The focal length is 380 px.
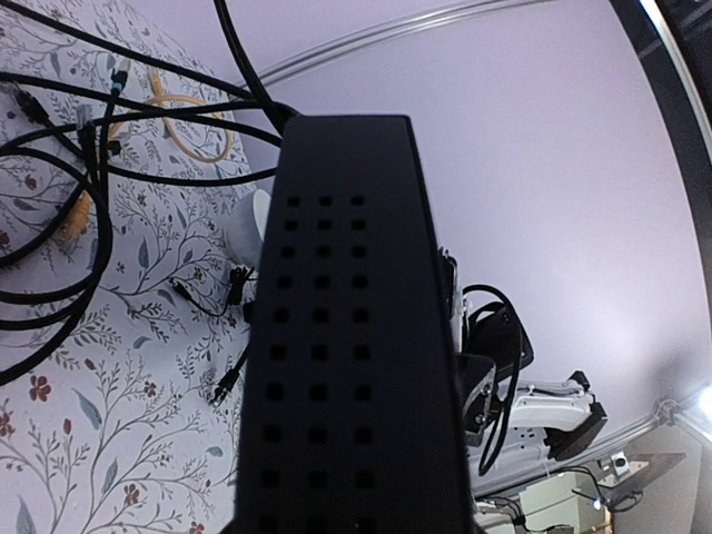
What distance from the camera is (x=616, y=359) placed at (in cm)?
70.0

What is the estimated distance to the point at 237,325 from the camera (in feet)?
1.47

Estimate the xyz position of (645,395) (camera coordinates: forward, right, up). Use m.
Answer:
(0.691, 0.711, -0.324)

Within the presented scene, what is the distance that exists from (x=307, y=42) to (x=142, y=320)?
63.6 cm

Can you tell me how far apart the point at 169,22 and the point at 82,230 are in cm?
40.0

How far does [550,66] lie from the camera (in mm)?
672

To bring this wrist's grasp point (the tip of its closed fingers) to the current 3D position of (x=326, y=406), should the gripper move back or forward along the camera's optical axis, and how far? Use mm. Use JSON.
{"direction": "back", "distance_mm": 53}

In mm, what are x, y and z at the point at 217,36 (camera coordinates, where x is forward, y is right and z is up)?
(538, -229, 383)

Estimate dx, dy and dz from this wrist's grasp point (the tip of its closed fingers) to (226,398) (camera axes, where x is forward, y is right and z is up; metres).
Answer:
(0.265, -0.130, -0.089)

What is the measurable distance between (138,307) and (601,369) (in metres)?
0.88

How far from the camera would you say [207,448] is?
30.0 cm

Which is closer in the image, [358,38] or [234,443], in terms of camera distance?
[234,443]

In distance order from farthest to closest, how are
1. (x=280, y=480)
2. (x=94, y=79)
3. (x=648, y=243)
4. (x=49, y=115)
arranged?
(x=648, y=243) > (x=94, y=79) > (x=49, y=115) > (x=280, y=480)

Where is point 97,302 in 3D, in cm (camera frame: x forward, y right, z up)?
(23.8, -19.1, -3.0)

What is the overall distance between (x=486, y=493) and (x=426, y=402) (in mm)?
916

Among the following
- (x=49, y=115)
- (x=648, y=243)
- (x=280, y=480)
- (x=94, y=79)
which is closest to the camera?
(x=280, y=480)

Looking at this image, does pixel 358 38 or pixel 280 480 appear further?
pixel 358 38

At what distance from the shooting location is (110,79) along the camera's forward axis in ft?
1.03

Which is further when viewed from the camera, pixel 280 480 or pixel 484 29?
pixel 484 29

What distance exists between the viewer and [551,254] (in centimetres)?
70.7

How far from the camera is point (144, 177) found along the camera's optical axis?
337 millimetres

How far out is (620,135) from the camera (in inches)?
26.25

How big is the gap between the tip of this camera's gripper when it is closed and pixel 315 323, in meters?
0.06

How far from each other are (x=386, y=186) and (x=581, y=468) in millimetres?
964

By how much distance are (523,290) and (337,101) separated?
541mm

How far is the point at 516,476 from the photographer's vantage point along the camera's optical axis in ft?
2.37

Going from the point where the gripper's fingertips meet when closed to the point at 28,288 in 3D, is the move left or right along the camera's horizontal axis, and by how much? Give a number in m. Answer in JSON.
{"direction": "left", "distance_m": 0.204}
